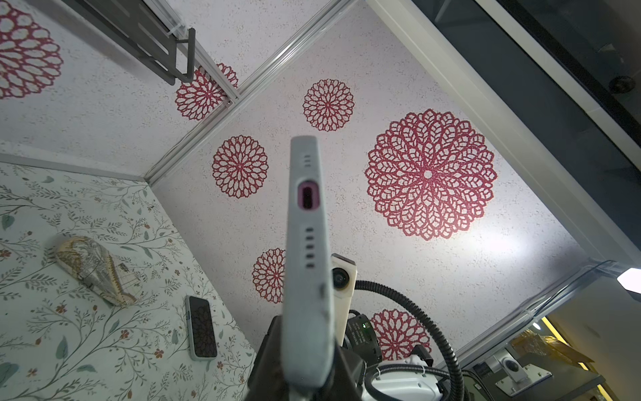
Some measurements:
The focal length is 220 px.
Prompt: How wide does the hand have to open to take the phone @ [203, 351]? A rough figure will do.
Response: 66 mm wide.

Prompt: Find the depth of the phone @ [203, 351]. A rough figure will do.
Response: The camera is 516 mm from the phone @ [203, 351].

